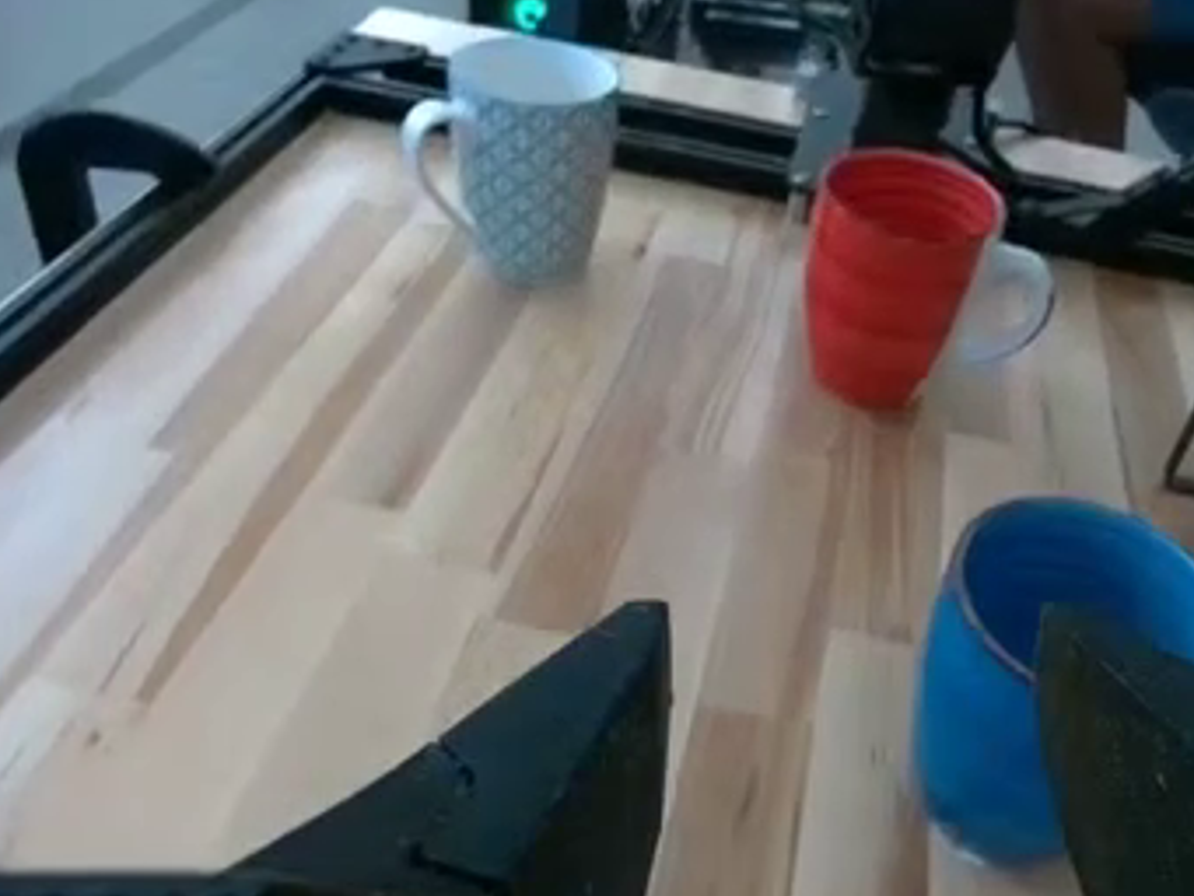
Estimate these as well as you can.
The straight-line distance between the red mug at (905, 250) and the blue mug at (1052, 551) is 17.3 cm.
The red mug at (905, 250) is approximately 11.4 cm in width.
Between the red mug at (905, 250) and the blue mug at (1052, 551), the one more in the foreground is the blue mug.
